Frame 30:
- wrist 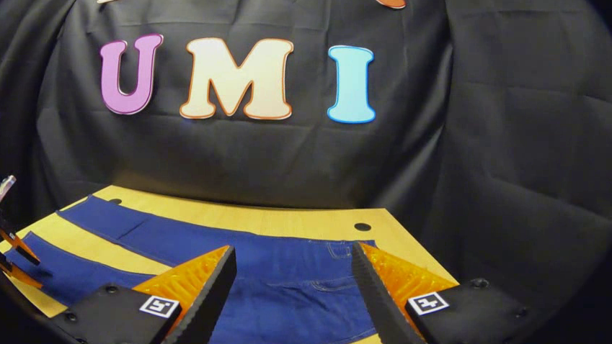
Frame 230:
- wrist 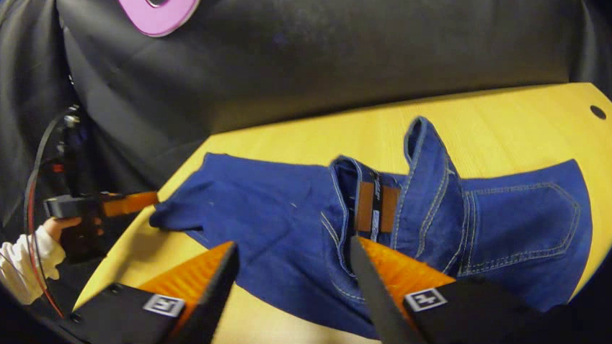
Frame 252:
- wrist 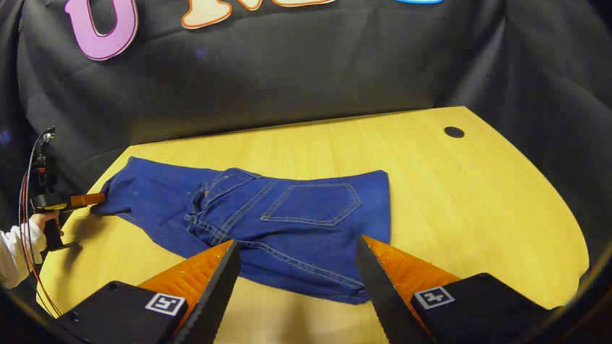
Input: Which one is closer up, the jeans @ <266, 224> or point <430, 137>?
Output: The jeans @ <266, 224>.
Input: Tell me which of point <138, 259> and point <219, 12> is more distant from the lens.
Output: Point <219, 12>.
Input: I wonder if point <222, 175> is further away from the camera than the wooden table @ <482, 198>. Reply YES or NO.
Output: YES.
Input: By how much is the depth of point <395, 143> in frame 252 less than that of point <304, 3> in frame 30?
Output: 14.4 centimeters.
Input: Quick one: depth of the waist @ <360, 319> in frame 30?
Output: 33.0 centimeters.
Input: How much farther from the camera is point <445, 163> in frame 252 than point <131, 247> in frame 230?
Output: 9.1 centimeters.
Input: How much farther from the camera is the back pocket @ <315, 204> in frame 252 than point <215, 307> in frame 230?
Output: 25.2 centimeters.
